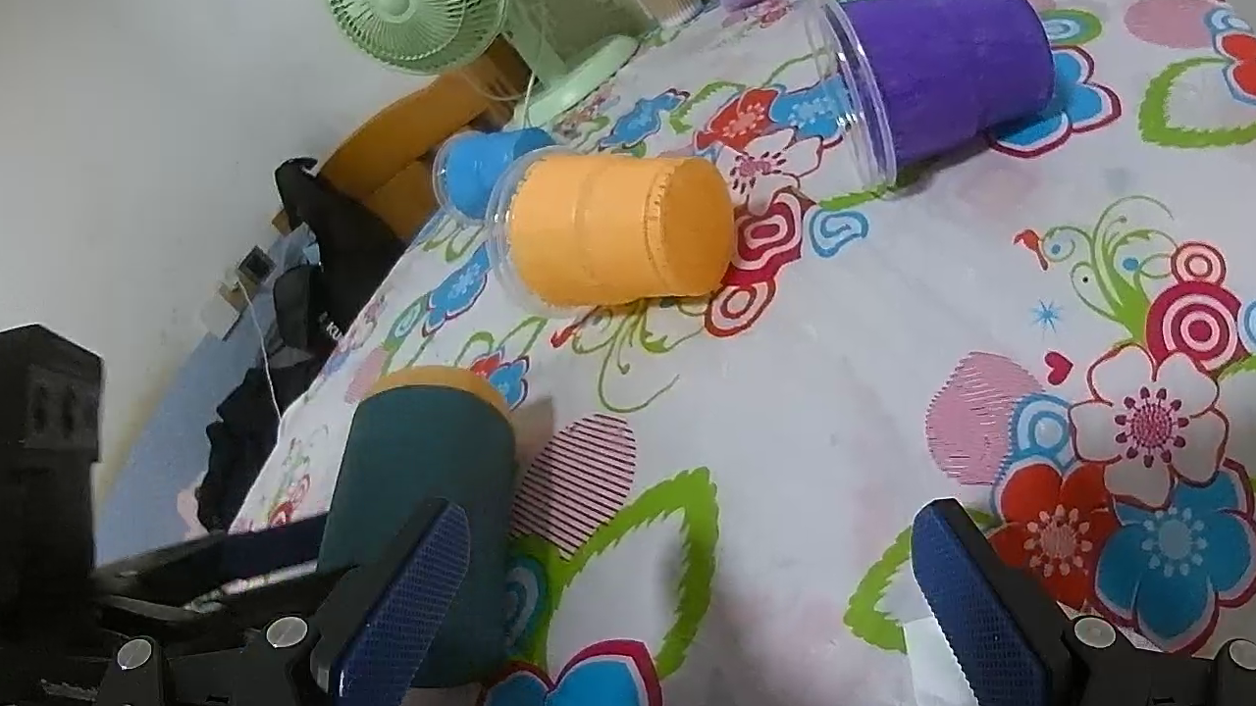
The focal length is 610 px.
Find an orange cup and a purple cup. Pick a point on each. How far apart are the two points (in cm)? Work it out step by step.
Orange cup: pixel (582, 229), depth ≈ 21.8 cm
Purple cup: pixel (930, 70), depth ≈ 17.0 cm
Difference across the image ≈ 12.6 cm
Depth difference = 21.8 − 17.0 = 4.8 cm
Straight-line distance = √(difference across the image² + depth difference²) = √(12.6² + 4.8²) = 13.5 cm
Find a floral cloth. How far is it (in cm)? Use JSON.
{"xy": [1148, 330], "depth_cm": 12.1}
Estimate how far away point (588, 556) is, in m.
0.180
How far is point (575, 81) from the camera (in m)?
0.597
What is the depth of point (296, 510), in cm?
34.3
